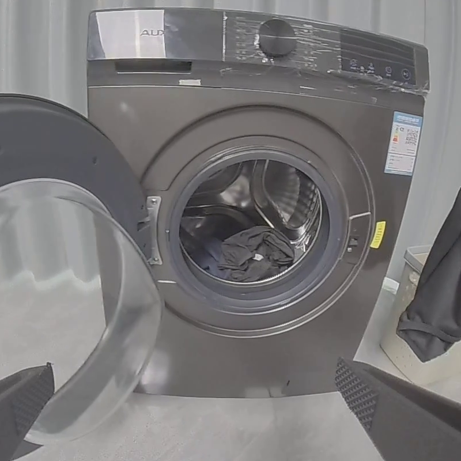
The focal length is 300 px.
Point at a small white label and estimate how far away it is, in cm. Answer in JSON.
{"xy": [405, 124], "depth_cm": 44.8}
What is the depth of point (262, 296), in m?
0.601
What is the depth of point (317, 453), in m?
0.543
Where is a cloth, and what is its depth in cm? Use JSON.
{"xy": [240, 263], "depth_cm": 70.1}
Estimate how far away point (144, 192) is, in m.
0.518
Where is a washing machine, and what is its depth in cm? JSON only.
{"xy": [248, 149], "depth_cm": 48.2}
